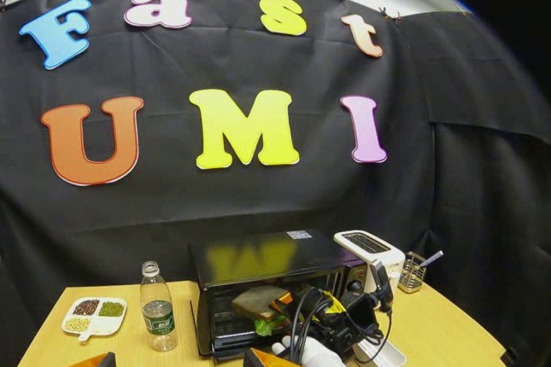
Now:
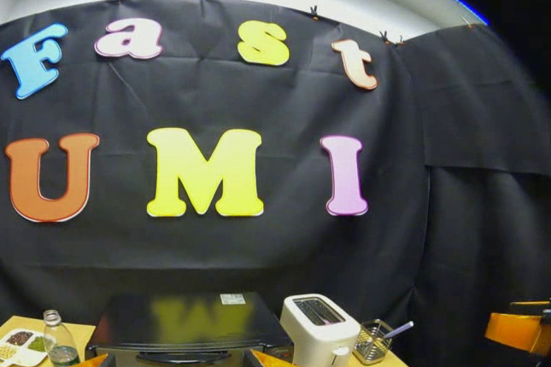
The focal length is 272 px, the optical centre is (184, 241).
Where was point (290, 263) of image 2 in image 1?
[327, 205]
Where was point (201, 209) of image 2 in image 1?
[245, 160]
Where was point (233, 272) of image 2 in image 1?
[279, 215]
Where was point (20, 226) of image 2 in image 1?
[65, 193]
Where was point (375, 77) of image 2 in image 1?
[380, 46]
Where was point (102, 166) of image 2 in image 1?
[148, 126]
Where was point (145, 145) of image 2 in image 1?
[188, 105]
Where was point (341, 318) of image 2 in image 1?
[386, 248]
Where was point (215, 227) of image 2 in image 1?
[258, 176]
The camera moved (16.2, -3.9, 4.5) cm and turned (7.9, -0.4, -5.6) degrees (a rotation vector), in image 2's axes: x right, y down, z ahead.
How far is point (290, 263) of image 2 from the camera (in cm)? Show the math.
In image 1: (327, 205)
Lens distortion: too large to triangulate
Depth: about 76.6 cm
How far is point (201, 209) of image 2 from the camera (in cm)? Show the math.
In image 1: (245, 160)
Lens distortion: too large to triangulate
Depth: about 73.3 cm
